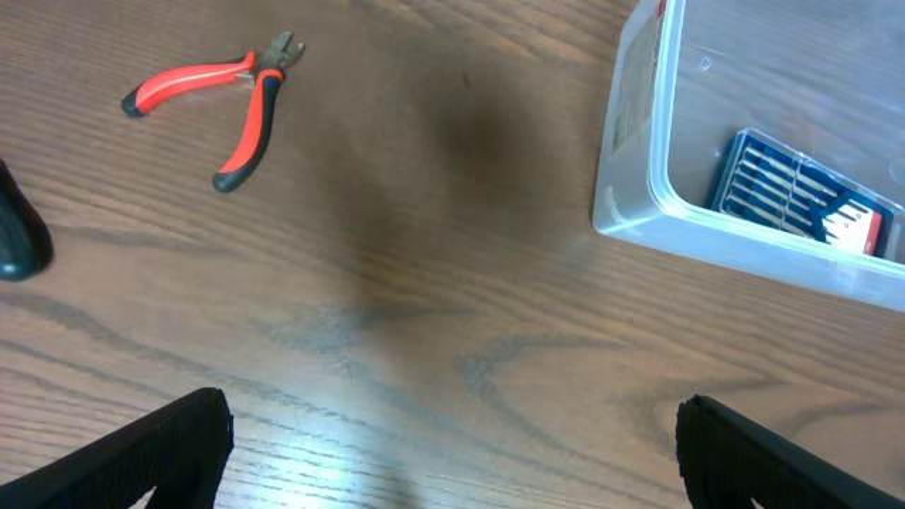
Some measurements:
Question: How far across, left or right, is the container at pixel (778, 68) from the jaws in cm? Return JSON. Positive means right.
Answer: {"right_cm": 24.6}

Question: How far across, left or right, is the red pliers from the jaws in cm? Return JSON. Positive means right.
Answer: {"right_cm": -16.6}

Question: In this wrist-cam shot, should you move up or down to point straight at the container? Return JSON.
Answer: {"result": "up"}

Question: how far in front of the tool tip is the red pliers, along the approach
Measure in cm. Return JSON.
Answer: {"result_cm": 22.1}

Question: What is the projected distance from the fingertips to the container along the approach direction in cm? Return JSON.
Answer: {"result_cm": 30.3}

